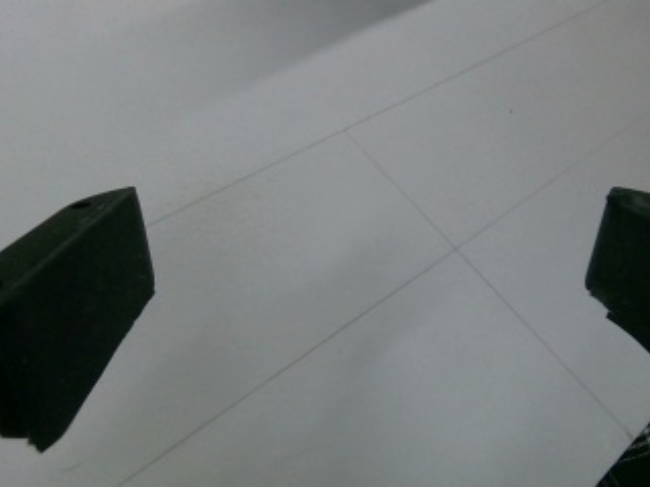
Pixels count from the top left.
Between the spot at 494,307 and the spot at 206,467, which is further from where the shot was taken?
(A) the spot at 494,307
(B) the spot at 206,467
(A) the spot at 494,307
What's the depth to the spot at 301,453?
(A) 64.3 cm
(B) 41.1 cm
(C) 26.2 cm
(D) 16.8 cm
(D) 16.8 cm
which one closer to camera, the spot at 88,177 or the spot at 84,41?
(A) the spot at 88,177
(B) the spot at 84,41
(A) the spot at 88,177
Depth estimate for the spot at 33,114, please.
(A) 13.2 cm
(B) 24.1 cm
(B) 24.1 cm
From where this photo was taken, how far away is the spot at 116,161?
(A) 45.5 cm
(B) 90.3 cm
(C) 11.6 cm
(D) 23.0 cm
(D) 23.0 cm
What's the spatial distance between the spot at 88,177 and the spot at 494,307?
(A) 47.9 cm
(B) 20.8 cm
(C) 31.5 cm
(B) 20.8 cm
